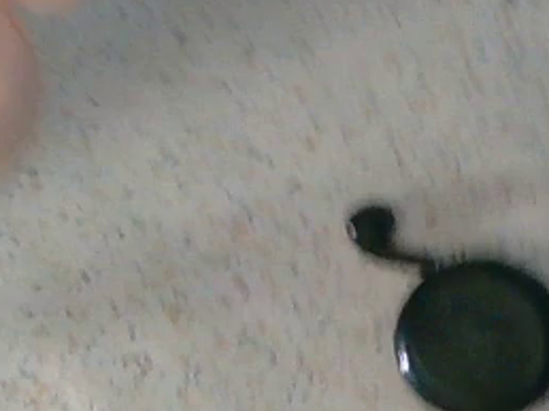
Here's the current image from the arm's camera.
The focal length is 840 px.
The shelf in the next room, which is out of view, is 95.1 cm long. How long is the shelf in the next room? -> 95.1 cm
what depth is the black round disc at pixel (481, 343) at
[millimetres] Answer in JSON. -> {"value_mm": 230}
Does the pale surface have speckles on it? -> Yes, it's speckled.
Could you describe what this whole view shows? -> A pale, speckled surface fills most of the view. At the lower right is a dark, shiny round object, with a thin dark piece ending in a small rounded knob next to it. A blurry pinkish shape shows at the upper left edge.
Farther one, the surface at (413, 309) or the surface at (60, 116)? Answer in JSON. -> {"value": "surface at (60, 116)"}
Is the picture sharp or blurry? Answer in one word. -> Blurry
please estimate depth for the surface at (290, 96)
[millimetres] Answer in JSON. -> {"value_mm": 288}
